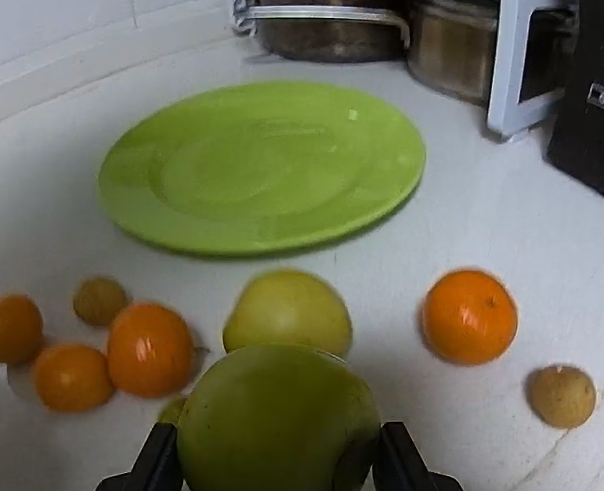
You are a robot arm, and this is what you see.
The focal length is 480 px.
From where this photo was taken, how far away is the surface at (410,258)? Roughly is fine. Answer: About 26 cm.
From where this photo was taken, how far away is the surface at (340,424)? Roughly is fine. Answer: About 9 cm.
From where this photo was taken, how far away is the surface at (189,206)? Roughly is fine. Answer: About 29 cm.
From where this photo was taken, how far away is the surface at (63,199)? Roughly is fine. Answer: About 32 cm.
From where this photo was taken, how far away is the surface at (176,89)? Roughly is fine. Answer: About 46 cm.
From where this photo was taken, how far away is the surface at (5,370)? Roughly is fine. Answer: About 21 cm.
